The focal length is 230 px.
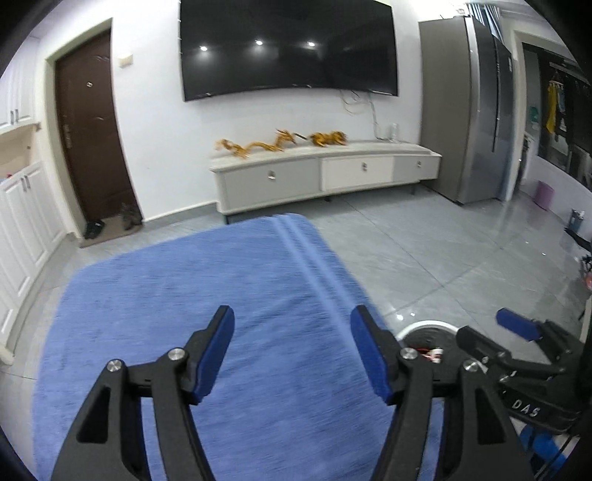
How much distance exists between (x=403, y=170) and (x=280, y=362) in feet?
5.780

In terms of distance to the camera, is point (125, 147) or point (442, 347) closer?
point (442, 347)

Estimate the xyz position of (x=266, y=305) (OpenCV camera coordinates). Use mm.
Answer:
(-37, 77, 304)

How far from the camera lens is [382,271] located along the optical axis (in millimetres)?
1036

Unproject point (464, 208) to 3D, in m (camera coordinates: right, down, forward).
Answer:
(1.519, -0.368, 1.587)

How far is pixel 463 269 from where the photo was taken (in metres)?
0.990

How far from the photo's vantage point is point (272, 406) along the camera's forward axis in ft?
0.632

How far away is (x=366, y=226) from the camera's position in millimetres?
1362

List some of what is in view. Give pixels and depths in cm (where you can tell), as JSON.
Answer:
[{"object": "blue cloth", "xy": [185, 296], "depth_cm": 31.9}, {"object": "low white TV cabinet", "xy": [325, 173], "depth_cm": 138.9}, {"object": "bin", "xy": [426, 327], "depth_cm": 47.1}, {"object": "grey fridge", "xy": [477, 110]}, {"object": "brown door", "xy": [88, 130]}, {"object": "wall TV", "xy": [289, 49]}]

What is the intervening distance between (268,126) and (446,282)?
1.414 m

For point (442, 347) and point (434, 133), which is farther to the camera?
point (434, 133)

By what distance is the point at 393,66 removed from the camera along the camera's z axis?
122.3 centimetres

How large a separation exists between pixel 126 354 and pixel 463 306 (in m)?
1.164

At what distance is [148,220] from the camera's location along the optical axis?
1.420 metres

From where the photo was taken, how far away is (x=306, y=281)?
33.9 centimetres

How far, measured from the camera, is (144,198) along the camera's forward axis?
1.328 metres

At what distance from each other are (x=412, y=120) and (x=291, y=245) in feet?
6.671

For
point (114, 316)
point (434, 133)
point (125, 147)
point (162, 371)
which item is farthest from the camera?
point (434, 133)
